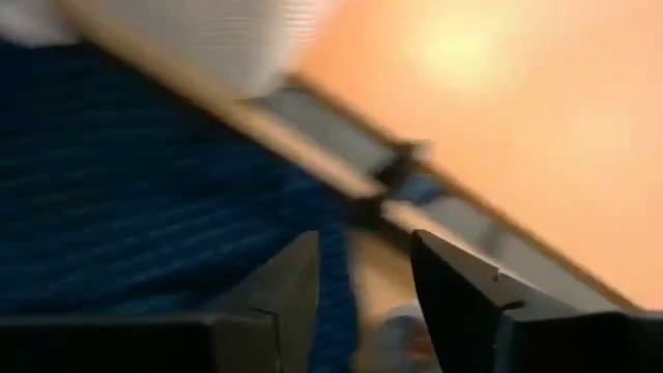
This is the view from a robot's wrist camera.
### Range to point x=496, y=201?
34.4 centimeters from the camera.

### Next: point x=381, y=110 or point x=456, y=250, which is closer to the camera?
That's point x=456, y=250.

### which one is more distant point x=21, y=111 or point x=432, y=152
Point x=432, y=152, by depth.

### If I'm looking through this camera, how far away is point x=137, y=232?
I'd estimate 25.5 centimeters.

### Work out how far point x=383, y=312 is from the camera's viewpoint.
The camera is 28.2 centimeters from point x=383, y=312.

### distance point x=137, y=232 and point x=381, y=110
approx 24.0 centimeters

